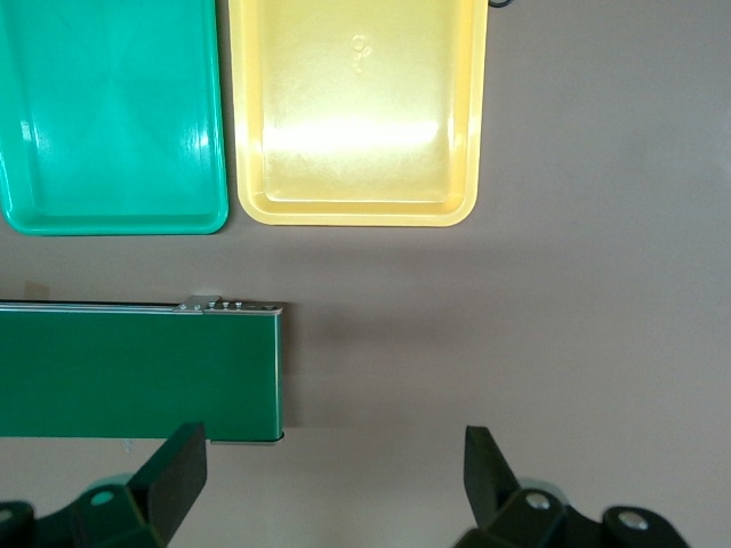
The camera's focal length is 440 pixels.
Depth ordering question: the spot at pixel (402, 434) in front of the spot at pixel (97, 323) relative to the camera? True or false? False.
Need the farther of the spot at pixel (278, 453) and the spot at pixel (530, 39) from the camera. spot at pixel (278, 453)
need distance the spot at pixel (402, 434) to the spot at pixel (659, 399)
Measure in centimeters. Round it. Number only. 34
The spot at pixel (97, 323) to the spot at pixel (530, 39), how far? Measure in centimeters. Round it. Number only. 56
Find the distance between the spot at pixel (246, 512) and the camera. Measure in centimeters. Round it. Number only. 60
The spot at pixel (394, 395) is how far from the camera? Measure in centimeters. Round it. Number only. 57
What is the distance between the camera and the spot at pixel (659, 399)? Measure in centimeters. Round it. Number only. 57
